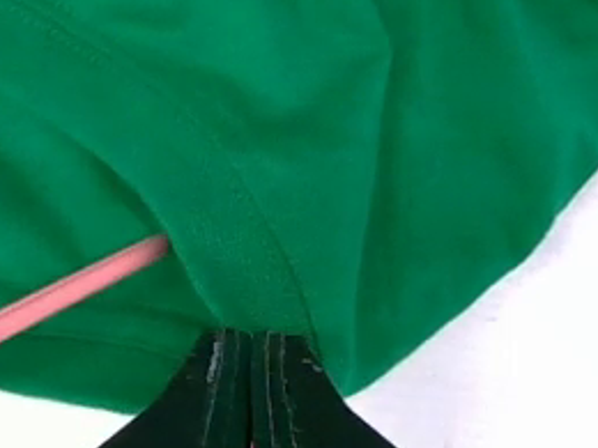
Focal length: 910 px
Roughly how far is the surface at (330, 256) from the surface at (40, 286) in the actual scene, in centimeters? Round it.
7 centimeters

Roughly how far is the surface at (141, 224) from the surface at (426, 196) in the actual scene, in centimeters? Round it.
6 centimeters

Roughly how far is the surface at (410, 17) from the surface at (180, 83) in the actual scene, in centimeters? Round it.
5 centimeters

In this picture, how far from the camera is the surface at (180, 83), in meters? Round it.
0.18 meters

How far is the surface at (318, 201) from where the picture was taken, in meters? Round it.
0.19 meters

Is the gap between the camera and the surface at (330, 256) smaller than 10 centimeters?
no

